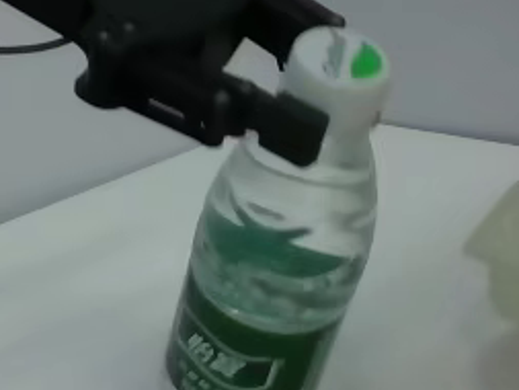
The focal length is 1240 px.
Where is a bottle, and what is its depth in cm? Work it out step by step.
Location: (269, 300)
Opposite edges: (198, 225), (365, 270)
Apparent span = √((365 - 198)² + (270 - 225)²) = 173 px
Actual span ≈ 6.1 cm
Depth = focal length · actual span / apparent span = 1240 · 6.1 / 173 = 43.7 cm
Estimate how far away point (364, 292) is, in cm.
62.0
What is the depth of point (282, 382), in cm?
45.8
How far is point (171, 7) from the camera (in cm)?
39.6
